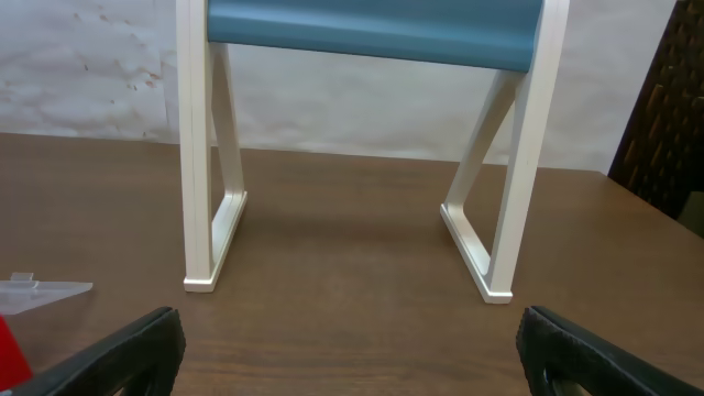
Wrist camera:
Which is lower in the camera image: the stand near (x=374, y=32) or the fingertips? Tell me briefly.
The fingertips are lower in the camera image.

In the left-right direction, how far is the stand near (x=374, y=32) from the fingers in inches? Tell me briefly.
That's 0.6 inches right.

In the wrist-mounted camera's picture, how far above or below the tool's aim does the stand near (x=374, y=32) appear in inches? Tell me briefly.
Looks like 2.2 inches up.

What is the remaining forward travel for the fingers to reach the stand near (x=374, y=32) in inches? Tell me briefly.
9.1 inches more.

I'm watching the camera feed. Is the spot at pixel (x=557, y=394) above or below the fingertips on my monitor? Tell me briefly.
In the frame, the spot at pixel (x=557, y=394) is below the fingertips.

